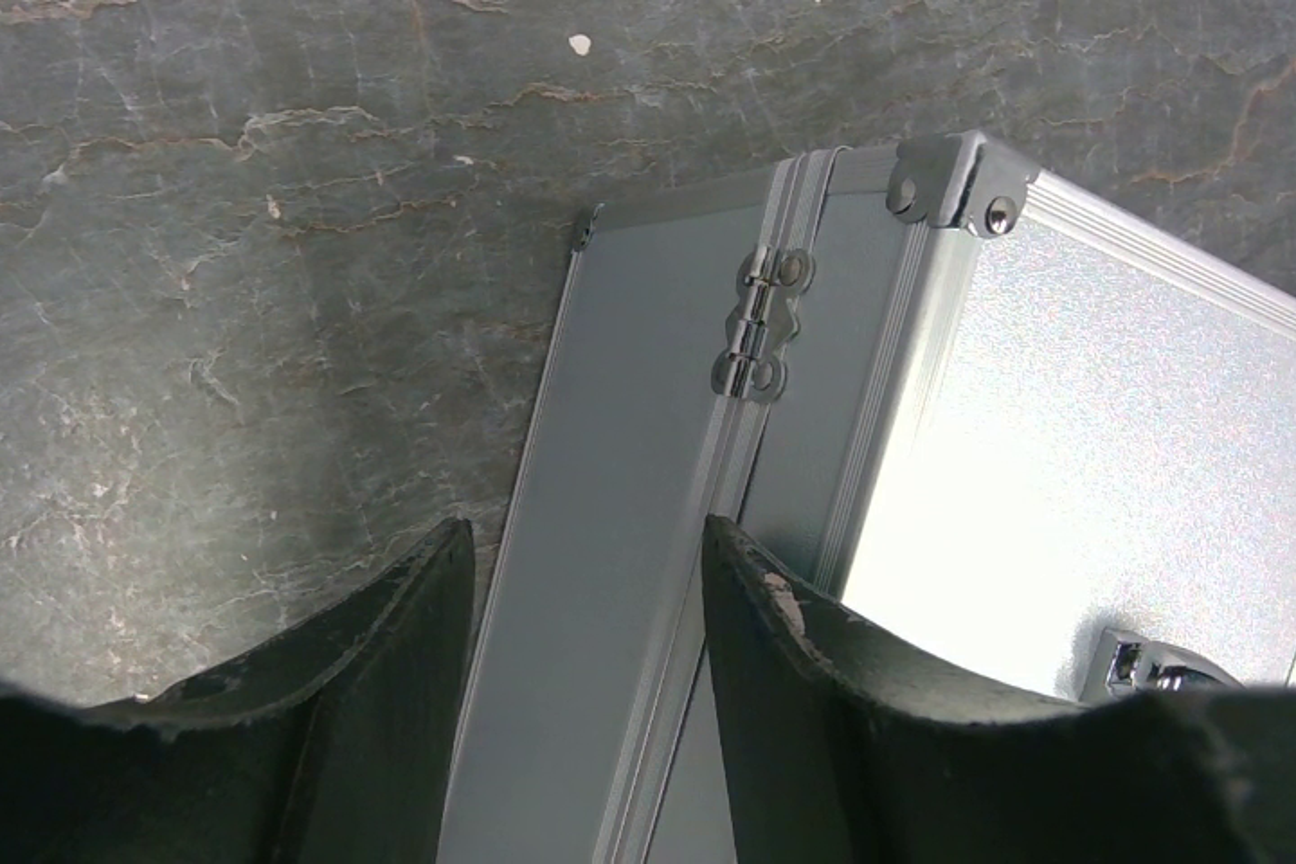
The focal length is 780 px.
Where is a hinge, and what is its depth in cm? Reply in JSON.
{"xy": [776, 270], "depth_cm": 15.4}
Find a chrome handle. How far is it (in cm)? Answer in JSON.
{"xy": [1136, 665], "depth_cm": 15.3}
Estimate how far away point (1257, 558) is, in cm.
17.0
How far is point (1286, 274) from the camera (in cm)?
43.3
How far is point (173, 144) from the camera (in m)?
0.213
